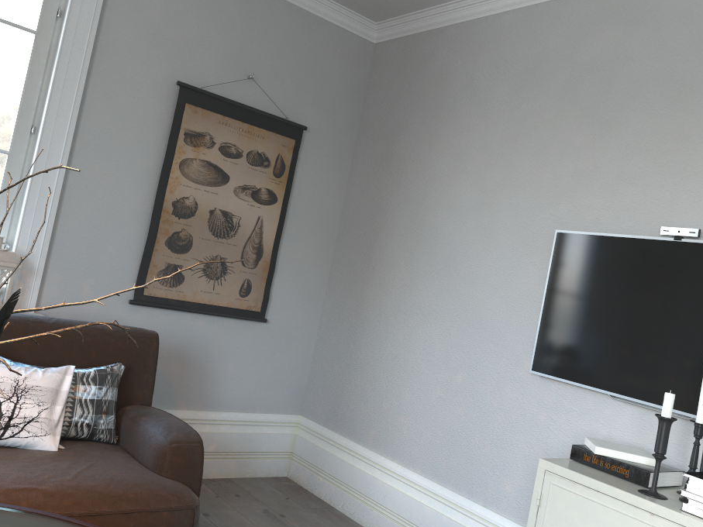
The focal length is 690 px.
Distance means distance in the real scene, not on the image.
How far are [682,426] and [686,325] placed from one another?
35 centimetres

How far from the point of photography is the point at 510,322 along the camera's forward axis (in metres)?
3.03

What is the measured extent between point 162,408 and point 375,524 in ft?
4.05

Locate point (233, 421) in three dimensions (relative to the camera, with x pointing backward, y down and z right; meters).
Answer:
(-3.84, 0.87, -0.65)

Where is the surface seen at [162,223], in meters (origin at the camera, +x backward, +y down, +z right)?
(-3.45, -0.20, -0.95)

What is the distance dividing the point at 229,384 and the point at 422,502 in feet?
4.11

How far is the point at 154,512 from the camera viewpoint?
2.21 m

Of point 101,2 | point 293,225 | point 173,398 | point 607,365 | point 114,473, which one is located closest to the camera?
point 114,473

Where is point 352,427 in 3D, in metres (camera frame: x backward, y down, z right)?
(-3.74, 0.89, 0.00)

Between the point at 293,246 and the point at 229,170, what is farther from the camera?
the point at 293,246

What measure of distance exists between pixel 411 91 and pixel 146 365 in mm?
2069

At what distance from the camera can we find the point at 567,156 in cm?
294

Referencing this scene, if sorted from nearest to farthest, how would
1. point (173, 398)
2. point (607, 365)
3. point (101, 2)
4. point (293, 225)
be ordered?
1. point (607, 365)
2. point (101, 2)
3. point (173, 398)
4. point (293, 225)

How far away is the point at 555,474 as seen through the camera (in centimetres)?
215

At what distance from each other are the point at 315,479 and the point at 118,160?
2003 mm

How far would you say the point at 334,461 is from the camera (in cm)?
374

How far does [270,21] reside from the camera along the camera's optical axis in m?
3.74

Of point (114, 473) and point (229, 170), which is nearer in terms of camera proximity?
point (114, 473)

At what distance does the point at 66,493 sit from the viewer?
6.80ft

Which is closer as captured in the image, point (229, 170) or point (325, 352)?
point (229, 170)

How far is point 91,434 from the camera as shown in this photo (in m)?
2.55

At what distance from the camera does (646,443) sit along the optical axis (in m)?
2.47

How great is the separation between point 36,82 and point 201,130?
0.78 meters
